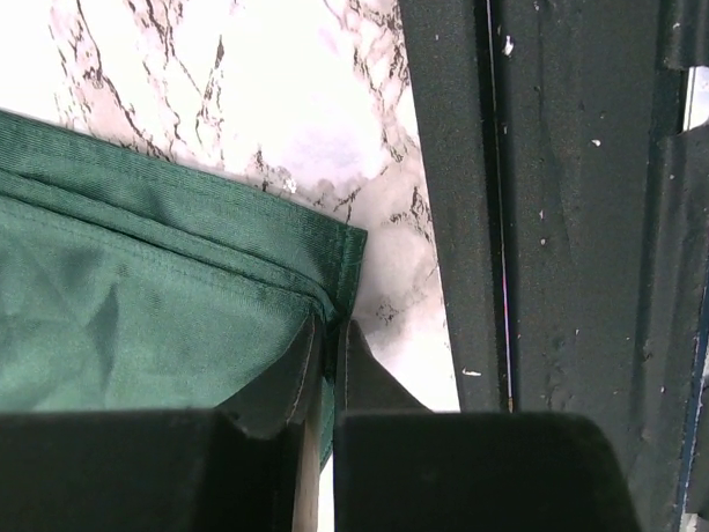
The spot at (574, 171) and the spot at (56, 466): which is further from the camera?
The spot at (574, 171)

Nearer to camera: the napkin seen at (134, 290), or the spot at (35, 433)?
The spot at (35, 433)

